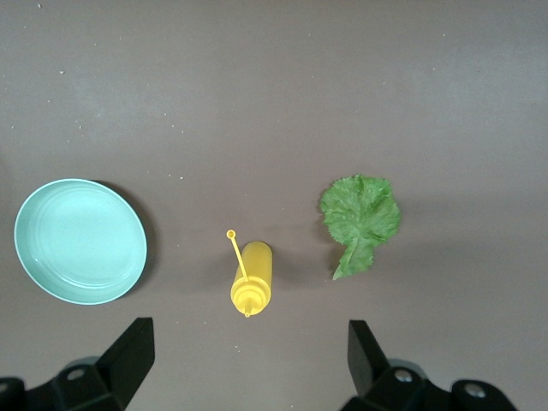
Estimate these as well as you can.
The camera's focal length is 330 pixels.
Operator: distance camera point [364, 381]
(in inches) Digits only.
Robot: 4.7
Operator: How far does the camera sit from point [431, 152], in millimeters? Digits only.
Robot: 493
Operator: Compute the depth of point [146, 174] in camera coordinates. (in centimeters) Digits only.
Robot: 50.0
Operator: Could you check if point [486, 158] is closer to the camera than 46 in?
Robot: Yes.
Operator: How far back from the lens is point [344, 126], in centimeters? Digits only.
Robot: 48.6
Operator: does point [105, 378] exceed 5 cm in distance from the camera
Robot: Yes.
